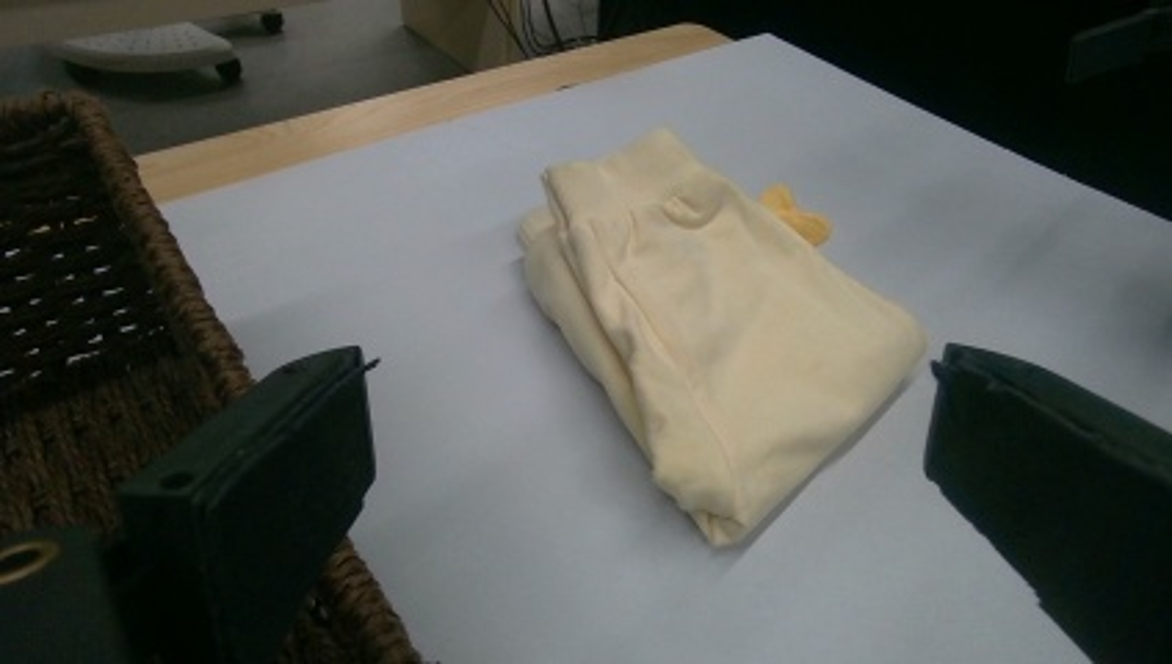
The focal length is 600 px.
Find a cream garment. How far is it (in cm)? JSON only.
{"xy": [747, 352], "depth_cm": 28.6}
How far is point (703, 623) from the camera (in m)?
0.224
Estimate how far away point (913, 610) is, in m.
0.237
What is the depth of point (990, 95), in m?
0.595
